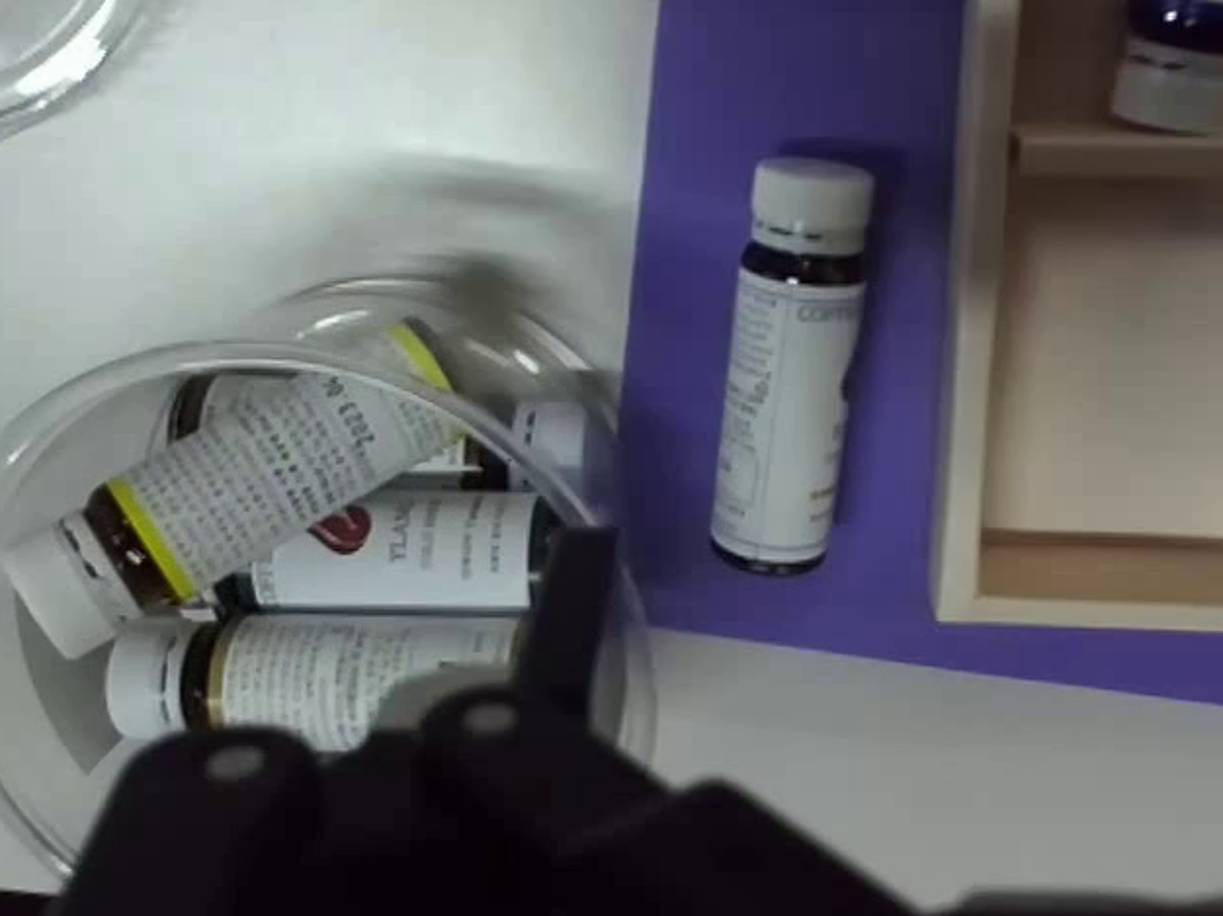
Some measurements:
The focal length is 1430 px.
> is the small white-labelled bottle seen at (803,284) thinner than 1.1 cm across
no
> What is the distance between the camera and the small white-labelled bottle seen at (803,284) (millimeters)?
257 mm
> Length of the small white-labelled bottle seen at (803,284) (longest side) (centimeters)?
8 cm
